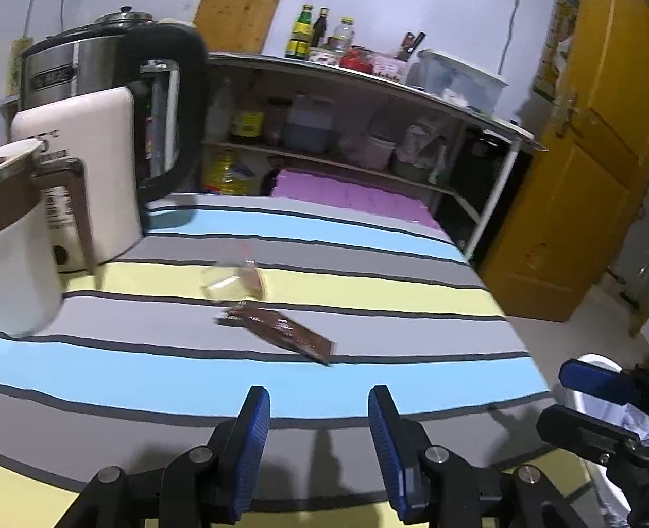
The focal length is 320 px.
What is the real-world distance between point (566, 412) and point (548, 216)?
1168mm

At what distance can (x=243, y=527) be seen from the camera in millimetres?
112

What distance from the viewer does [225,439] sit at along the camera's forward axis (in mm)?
80

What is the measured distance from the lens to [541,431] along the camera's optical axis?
4.07 inches

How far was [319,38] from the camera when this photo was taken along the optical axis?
95.0 centimetres

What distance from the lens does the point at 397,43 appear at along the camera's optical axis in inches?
39.25

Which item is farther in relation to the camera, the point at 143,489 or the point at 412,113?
the point at 412,113

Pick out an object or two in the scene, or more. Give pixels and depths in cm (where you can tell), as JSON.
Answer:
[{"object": "yellow door", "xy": [583, 158]}, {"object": "red label", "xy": [235, 281], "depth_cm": 26.5}, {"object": "white-and-brown mug", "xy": [3, 240]}, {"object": "black handle", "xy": [189, 114], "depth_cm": 24.1}, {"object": "metal shelf rack", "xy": [377, 121], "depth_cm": 118.8}, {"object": "striped tablecloth", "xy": [119, 390], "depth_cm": 15.6}]

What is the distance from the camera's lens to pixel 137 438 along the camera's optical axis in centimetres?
13.5

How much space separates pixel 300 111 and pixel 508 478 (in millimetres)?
1139

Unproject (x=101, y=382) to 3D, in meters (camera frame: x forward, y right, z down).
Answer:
(0.155, -0.144, 0.070)

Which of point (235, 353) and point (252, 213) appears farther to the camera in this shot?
point (252, 213)

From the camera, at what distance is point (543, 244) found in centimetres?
104.3

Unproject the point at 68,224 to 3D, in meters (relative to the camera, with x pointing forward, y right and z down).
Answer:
(0.208, -0.220, -0.045)

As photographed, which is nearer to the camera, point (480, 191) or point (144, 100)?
point (144, 100)

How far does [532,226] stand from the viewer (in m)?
0.989

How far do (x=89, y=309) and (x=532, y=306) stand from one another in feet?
5.146

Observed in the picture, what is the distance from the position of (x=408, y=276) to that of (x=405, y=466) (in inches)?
10.86
